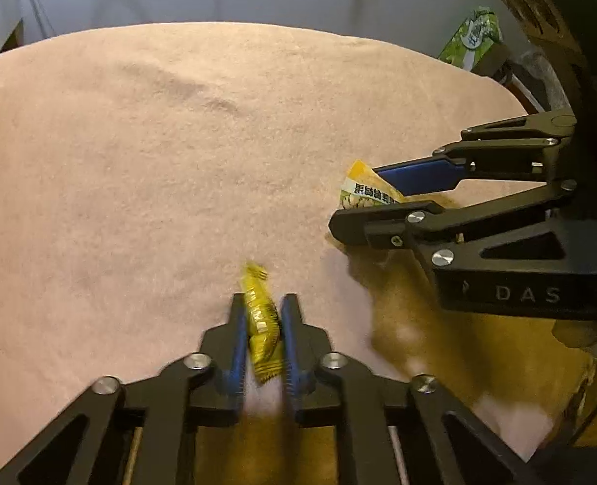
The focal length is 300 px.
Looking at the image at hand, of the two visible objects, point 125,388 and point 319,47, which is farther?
point 319,47

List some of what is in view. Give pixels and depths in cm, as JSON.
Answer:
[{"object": "green packet", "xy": [470, 39], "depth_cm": 61.8}, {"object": "small yellow candy packet", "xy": [260, 326], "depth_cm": 11.2}]

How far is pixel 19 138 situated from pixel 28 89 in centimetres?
4.8

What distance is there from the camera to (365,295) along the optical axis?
148 mm

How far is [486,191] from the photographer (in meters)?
0.22

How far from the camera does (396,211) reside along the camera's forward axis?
0.382 feet

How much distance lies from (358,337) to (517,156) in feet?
0.38

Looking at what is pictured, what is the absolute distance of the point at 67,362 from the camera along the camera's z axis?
0.09m

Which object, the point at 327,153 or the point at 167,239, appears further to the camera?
the point at 327,153

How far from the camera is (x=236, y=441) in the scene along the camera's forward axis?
10.3 centimetres

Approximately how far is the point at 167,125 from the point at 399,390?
0.533 ft

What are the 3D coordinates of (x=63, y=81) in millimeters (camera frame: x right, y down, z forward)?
(-153, -107, 132)

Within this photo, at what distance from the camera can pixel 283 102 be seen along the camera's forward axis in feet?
0.58

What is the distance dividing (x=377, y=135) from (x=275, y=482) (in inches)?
8.33

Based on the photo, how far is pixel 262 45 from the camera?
197 millimetres

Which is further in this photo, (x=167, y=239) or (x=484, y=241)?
(x=167, y=239)

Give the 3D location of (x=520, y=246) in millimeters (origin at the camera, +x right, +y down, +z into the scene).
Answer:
(62, 2, 67)

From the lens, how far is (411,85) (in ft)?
0.79
